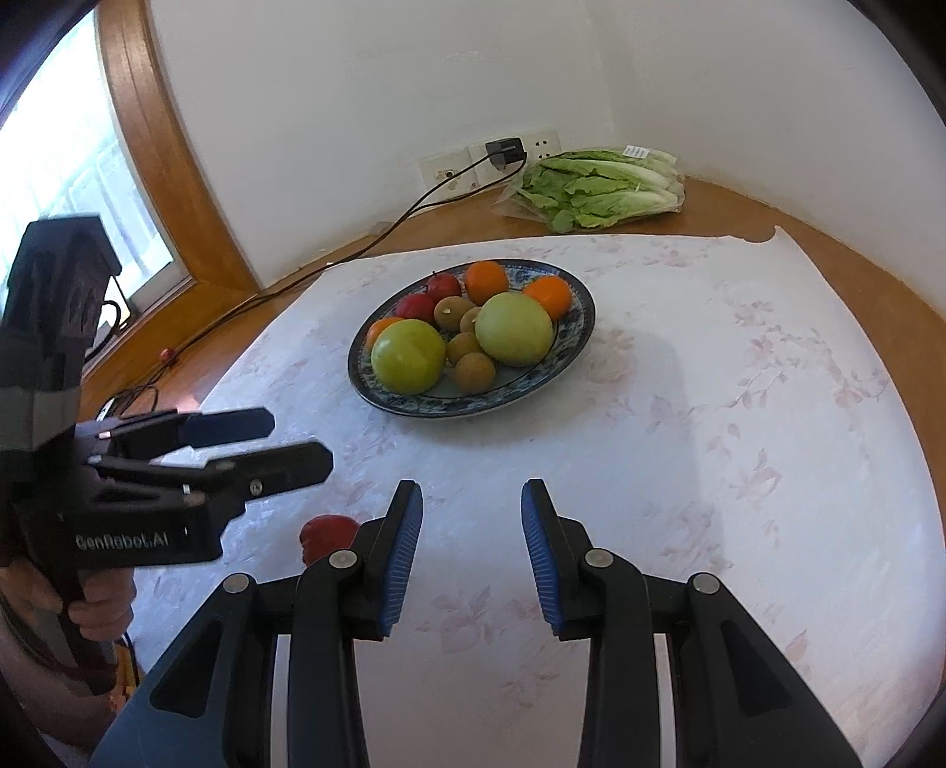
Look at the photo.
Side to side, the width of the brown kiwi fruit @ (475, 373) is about 2.3 cm.
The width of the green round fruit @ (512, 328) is 4.5 cm.
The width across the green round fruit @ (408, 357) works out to 4.5 cm.
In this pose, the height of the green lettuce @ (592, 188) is 6.9 cm.
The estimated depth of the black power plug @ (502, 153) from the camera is 48.3 cm.
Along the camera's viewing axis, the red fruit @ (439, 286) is 26.7 cm out.
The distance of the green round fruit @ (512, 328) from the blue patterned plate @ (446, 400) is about 5.8 cm.
